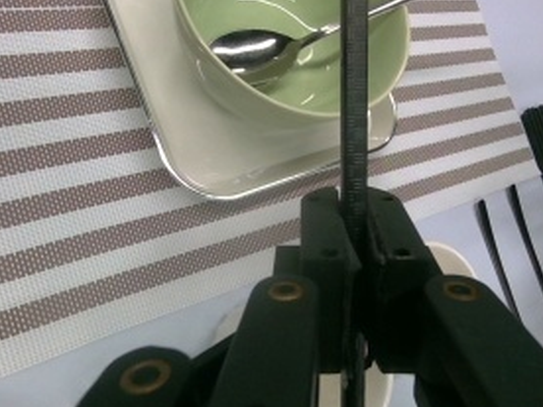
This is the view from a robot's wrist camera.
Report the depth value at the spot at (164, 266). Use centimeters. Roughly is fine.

22 centimeters

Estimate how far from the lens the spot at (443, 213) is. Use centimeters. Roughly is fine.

29 centimeters

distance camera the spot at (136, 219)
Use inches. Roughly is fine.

8 inches

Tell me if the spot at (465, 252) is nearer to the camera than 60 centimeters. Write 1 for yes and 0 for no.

1

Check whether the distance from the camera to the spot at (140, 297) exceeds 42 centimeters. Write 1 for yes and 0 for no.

0

